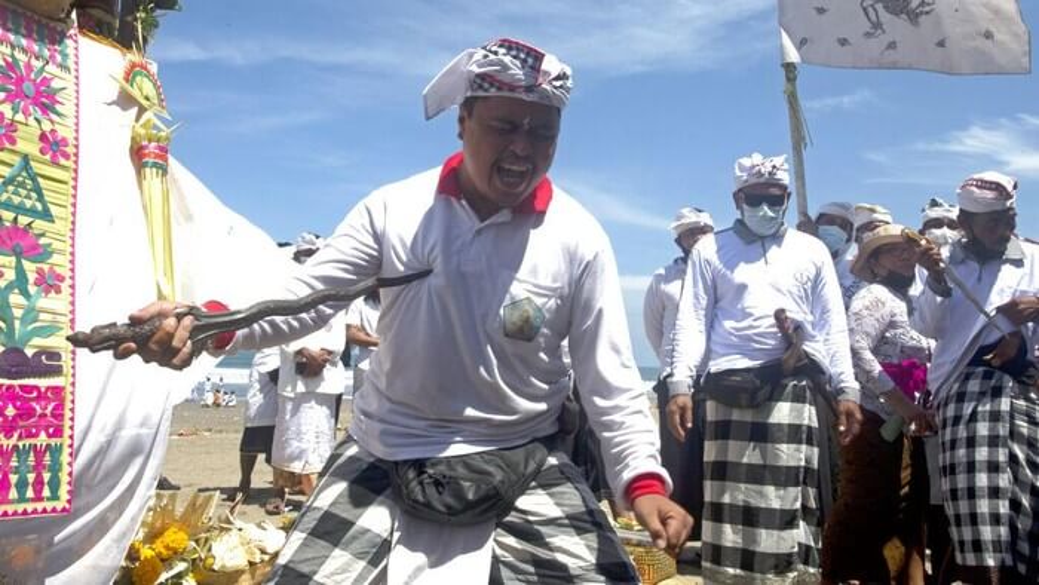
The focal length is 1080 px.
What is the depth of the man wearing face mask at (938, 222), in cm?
769.5
